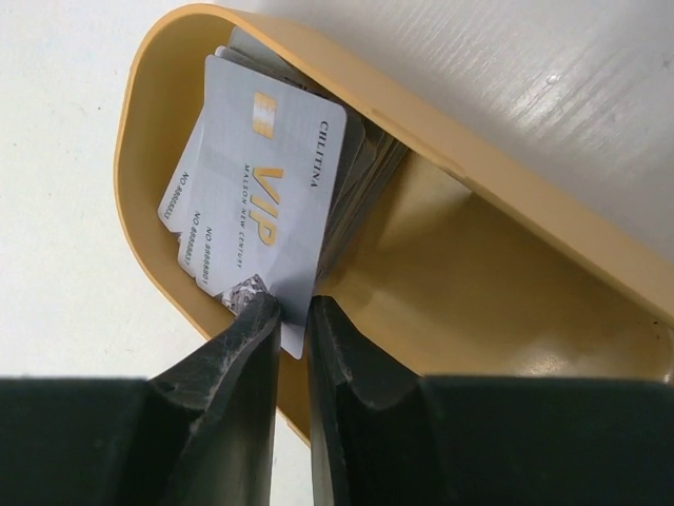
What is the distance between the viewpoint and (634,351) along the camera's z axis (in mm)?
128

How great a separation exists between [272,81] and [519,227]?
81 mm

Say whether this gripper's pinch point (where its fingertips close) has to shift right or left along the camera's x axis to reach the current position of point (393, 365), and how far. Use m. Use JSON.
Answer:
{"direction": "right", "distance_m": 0.025}

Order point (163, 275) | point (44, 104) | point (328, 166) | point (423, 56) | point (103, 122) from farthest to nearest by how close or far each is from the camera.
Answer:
point (44, 104) → point (103, 122) → point (163, 275) → point (423, 56) → point (328, 166)

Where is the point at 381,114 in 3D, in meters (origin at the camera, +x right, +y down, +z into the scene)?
(0.010, -0.031, 0.103)

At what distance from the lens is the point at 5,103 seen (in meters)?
0.277

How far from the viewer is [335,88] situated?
105 millimetres

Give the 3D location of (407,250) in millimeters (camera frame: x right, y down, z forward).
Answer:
(23, -1, 156)

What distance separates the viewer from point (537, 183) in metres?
0.121

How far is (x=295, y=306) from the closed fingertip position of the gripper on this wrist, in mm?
13

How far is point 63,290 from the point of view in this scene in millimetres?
302

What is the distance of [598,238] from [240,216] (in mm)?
95

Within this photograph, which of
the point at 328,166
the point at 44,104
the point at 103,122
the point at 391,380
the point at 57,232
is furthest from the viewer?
the point at 57,232

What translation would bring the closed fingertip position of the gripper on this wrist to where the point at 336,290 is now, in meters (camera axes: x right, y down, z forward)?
(0.014, -0.003, 0.026)

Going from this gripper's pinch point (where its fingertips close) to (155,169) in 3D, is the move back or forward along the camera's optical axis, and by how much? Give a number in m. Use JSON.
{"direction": "forward", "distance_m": 0.020}

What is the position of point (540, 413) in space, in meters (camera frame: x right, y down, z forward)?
(0.015, 0.012, 0.034)

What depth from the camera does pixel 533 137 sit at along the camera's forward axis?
0.427 ft

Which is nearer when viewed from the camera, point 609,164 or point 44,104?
point 609,164

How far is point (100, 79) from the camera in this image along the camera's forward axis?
0.220 meters

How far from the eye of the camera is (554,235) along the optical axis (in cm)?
9.2

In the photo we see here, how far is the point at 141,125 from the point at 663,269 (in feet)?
0.522

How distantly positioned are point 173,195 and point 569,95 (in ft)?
0.431

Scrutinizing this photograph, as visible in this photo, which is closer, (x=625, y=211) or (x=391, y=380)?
(x=391, y=380)

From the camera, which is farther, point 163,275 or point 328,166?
point 163,275

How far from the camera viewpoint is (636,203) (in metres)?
0.122

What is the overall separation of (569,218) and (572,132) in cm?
3.1

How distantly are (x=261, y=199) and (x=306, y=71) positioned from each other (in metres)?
0.040
